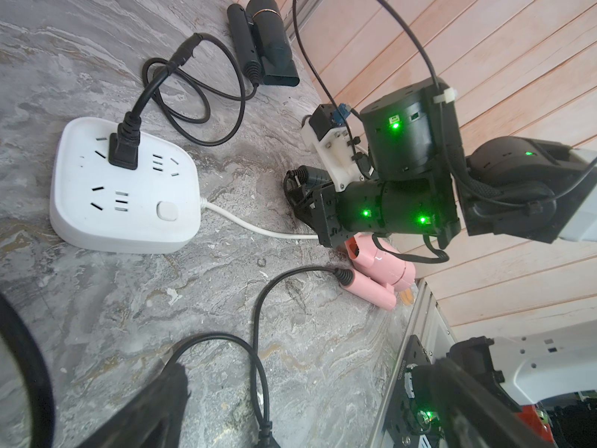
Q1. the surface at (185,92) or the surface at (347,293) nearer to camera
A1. The surface at (185,92).

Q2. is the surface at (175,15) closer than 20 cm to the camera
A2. No

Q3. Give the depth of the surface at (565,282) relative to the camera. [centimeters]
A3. Approximately 50.9 cm.

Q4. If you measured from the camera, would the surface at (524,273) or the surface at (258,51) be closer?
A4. It looks like the surface at (258,51) is nearer.

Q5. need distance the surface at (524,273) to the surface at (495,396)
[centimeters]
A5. It's about 36.0 cm.

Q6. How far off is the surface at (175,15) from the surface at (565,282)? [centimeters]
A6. It's about 85.3 cm.

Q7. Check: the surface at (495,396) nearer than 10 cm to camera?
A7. No

